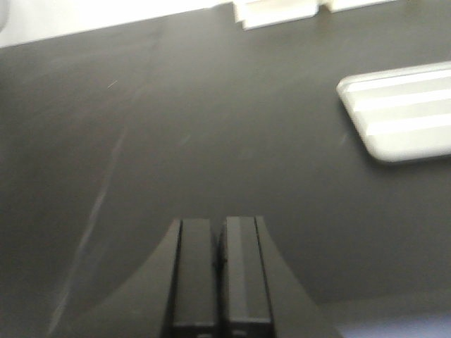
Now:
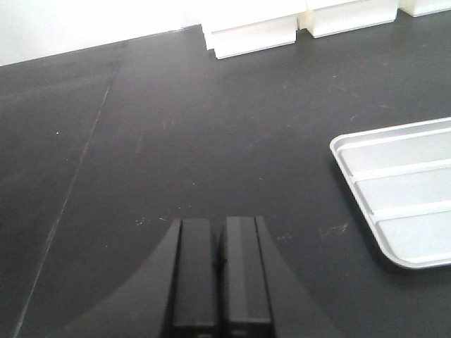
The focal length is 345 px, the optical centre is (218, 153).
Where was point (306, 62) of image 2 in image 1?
[323, 30]
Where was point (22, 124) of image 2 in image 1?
[80, 79]
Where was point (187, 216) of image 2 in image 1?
[218, 135]
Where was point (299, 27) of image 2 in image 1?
[319, 3]
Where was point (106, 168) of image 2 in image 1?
[153, 107]
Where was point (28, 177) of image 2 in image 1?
[91, 113]
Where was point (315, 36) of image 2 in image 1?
[332, 11]
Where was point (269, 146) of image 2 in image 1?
[286, 90]
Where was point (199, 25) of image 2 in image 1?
[231, 3]
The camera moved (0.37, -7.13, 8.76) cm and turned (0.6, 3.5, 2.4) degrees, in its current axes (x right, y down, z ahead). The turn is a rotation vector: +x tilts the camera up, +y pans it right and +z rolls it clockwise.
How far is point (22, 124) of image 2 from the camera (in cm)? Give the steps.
Match in image 1: (80, 79)
Lens distortion: small
With the camera's turn undone = (80, 79) rotated by (-0.6, -3.5, -2.4) degrees = (52, 87)
Disparity in y = 87 - 124 = -37 px
Pixels from centre = 87 - 153 = -66 px
Depth = (focal length * move down - pixels from centre * move ahead) / disparity = (345 * (-7.13) - (-66) * 8.76) / (-37) = (-2459.85 - (-578.16)) / (-37) = -1881.69 / (-37) = 50.9 cm
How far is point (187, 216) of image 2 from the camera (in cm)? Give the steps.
Match in image 1: (218, 135)
Lens distortion: small
With the camera's turn undone = (218, 135) rotated by (-0.6, -3.5, -2.4) degrees = (196, 139)
Disparity in y = 139 - 216 = -77 px
Pixels from centre = 139 - 153 = -14 px
Depth = (focal length * move down - pixels from centre * move ahead) / disparity = (345 * (-7.13) - (-14) * 8.76) / (-77) = (-2459.85 - (-122.64)) / (-77) = -2337.21 / (-77) = 30.4 cm
